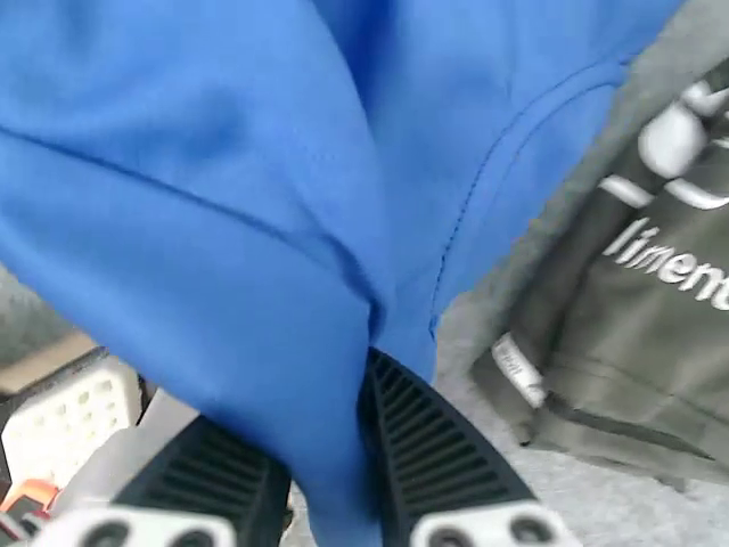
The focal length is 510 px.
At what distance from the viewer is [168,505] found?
0.079 metres

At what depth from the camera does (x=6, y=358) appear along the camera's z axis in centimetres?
21.6

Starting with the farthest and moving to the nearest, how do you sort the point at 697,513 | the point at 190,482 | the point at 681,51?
1. the point at 697,513
2. the point at 681,51
3. the point at 190,482

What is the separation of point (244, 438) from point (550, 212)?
0.169 meters

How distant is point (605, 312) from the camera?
0.213 meters

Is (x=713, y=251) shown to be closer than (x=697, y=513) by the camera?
Yes

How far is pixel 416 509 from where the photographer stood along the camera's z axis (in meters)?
0.080

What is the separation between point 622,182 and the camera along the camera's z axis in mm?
212

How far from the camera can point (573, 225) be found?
22.1 cm

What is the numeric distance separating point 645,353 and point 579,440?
0.048 metres

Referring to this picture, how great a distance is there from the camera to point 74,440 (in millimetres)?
212

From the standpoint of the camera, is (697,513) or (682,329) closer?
(682,329)

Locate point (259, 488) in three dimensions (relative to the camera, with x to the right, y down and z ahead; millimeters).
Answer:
(-20, 36, 87)

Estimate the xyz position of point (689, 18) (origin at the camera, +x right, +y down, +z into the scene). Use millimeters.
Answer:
(124, -101, 203)

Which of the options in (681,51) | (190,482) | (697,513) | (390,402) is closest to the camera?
(190,482)

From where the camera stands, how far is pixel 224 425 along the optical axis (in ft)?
0.321

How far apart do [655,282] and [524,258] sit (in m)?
0.056

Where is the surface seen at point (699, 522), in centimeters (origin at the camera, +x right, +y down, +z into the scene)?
(18.5, 14.2, 29.2)

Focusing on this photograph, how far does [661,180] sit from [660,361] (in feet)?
0.262

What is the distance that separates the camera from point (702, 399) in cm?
24.1

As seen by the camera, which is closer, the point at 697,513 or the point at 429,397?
the point at 429,397

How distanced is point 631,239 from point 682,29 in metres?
0.086

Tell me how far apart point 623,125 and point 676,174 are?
1.14 inches
